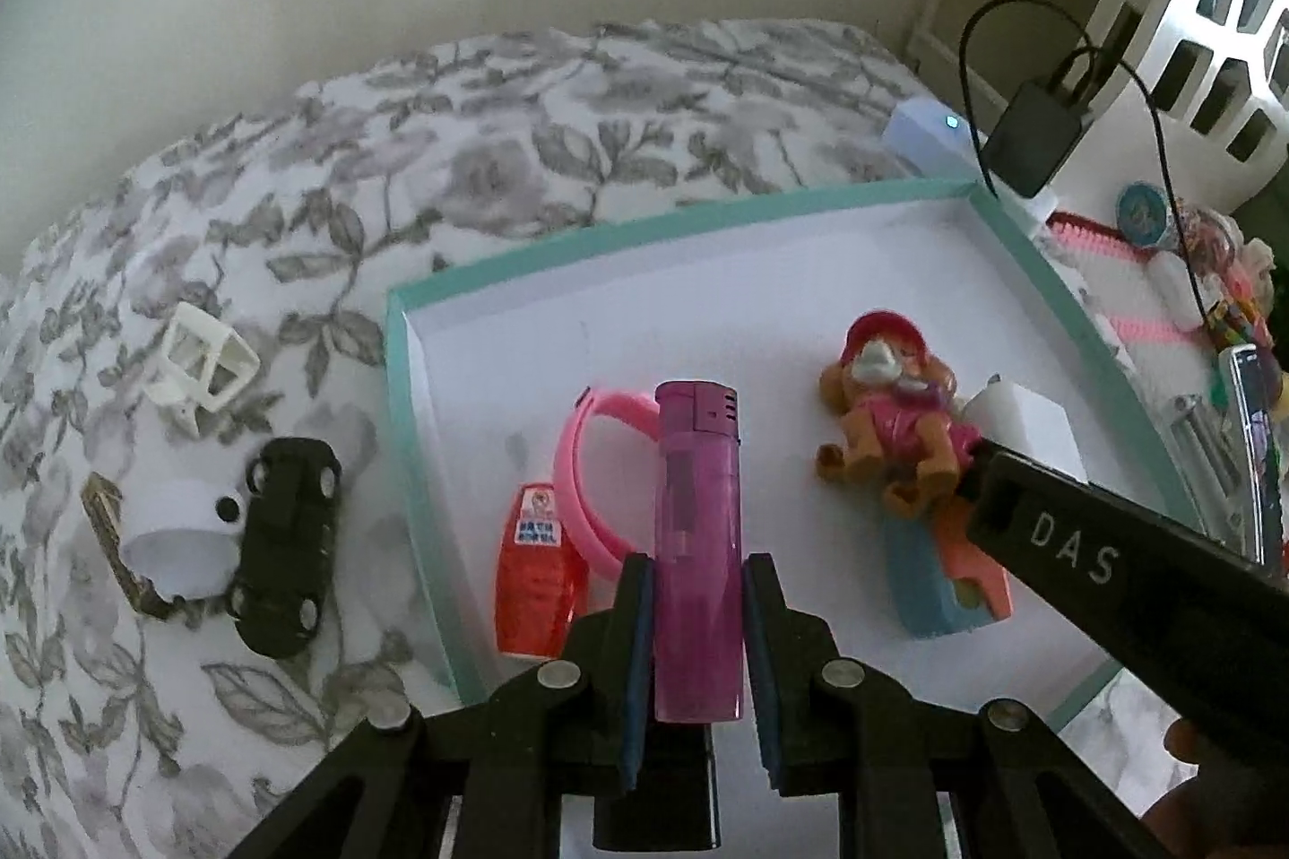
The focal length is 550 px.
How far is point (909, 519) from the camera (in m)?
0.154
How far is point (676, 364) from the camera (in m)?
0.204
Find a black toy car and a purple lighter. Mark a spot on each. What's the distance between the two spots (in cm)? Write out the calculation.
Black toy car: pixel (278, 592), depth ≈ 13.1 cm
Purple lighter: pixel (696, 503), depth ≈ 12.3 cm
Gap across the image ≈ 13.4 cm
Depth gap = 13.1 - 12.3 = 0.8 cm
Straight-line distance = √(gap across the image² + depth gap²) = √(13.4² + 0.8²) = 13.4 cm
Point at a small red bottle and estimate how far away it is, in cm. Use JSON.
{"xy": [541, 576], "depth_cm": 14.7}
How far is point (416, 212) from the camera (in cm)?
22.8
